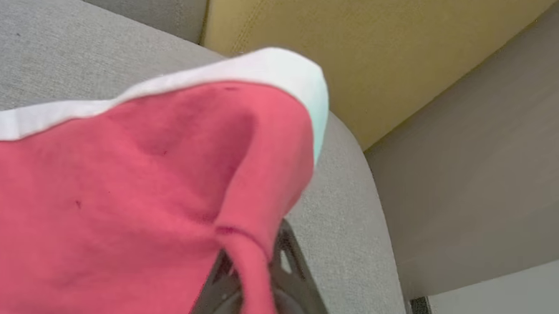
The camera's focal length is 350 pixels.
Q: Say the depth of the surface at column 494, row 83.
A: 45.7 cm or so.
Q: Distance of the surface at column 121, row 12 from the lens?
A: Its depth is about 39.9 cm.
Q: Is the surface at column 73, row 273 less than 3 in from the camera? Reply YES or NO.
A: NO
